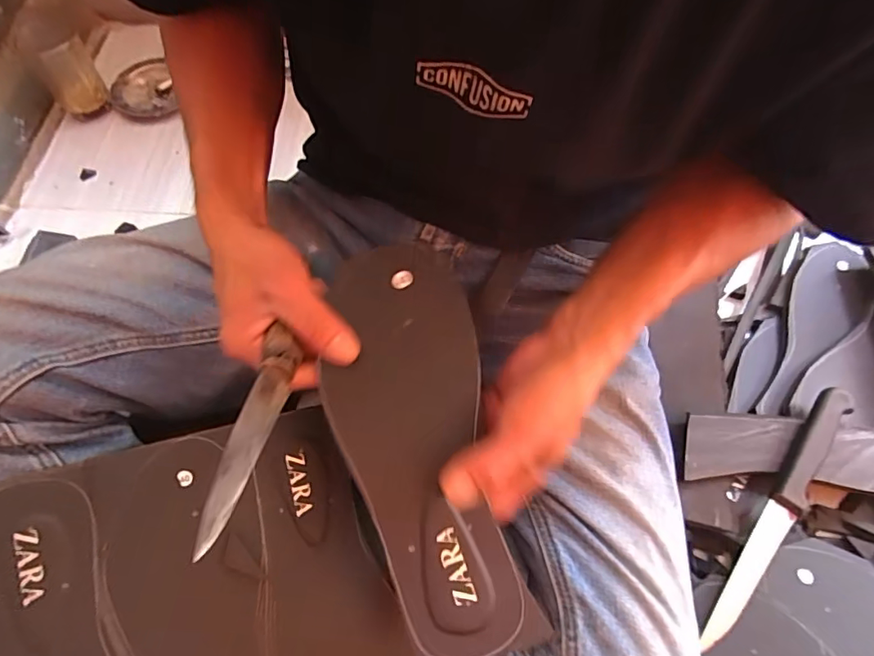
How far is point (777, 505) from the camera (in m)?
0.402
